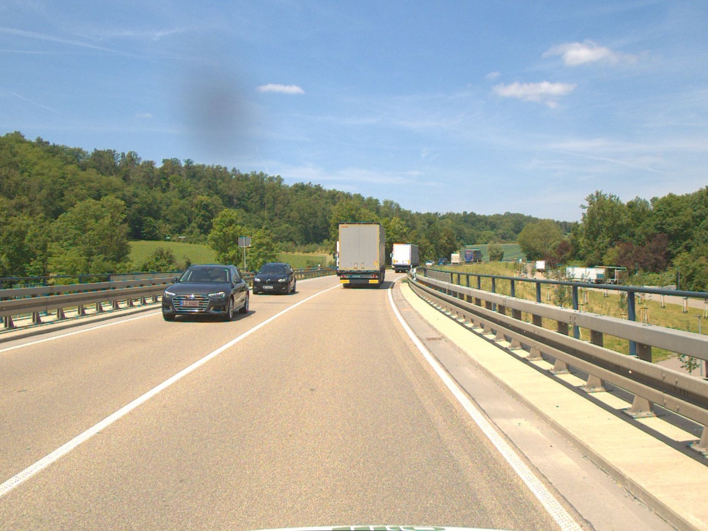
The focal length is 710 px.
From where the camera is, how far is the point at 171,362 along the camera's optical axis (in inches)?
441

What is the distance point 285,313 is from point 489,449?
1657 cm

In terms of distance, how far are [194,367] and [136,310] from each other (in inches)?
467

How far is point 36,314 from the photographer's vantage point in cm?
1677

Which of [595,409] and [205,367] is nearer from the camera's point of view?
[595,409]

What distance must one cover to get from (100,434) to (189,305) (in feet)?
43.2

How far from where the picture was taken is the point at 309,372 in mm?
10231

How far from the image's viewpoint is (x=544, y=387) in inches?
337

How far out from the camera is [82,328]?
53.7 ft

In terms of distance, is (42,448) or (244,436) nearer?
(42,448)

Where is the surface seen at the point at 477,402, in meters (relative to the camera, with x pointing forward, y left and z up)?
(8.21, -1.41, -1.50)

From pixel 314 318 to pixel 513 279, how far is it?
20.2 ft

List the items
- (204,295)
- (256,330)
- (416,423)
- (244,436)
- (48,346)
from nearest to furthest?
(244,436) < (416,423) < (48,346) < (256,330) < (204,295)

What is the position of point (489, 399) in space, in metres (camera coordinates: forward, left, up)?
(8.45, -1.60, -1.51)

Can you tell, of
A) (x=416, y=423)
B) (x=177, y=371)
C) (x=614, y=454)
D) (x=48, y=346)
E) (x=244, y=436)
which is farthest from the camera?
(x=48, y=346)

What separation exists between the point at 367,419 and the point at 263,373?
3.27 m

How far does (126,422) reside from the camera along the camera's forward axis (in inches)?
275

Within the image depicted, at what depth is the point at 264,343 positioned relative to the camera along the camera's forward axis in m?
13.9

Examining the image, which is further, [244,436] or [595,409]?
[595,409]

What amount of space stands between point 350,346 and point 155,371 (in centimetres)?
439

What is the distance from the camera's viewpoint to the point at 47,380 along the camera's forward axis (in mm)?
9389

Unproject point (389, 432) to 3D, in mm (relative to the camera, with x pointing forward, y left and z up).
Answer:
(6651, -329, -1484)

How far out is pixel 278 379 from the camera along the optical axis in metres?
9.59
